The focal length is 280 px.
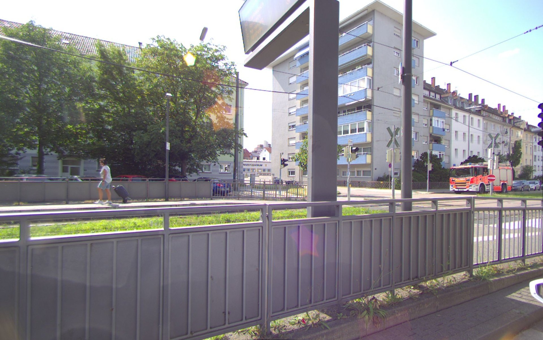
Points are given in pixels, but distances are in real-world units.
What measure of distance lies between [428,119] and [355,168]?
68.5 ft

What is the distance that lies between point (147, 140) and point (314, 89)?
20.8 metres

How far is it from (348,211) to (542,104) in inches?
265

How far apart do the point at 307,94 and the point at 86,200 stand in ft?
38.7

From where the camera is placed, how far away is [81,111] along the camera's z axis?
21452mm

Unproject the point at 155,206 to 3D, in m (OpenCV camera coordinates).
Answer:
(-4.26, 1.19, 10.06)

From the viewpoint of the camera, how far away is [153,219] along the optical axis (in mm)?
8066

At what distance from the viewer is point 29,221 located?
803cm

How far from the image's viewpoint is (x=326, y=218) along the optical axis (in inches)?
366

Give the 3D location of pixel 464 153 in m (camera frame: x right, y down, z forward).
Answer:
(37.14, -3.51, 54.24)

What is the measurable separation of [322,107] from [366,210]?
858 centimetres

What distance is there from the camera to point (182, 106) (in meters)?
21.3

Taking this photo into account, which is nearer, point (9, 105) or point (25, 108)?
point (9, 105)

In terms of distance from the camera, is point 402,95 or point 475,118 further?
point 475,118

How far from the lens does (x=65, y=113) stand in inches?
750

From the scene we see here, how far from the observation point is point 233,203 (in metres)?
11.5

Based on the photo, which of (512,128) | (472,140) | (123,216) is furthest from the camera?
(512,128)

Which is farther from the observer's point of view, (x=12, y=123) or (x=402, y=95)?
(x=12, y=123)

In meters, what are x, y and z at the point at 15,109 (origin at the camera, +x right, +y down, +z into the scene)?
(-16.94, -3.95, 18.31)

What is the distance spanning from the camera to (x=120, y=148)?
886 inches

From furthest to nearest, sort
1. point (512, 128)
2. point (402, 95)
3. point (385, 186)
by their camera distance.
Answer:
point (512, 128) > point (385, 186) > point (402, 95)

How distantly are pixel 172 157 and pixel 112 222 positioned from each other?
1858 cm

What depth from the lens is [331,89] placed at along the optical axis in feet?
8.54
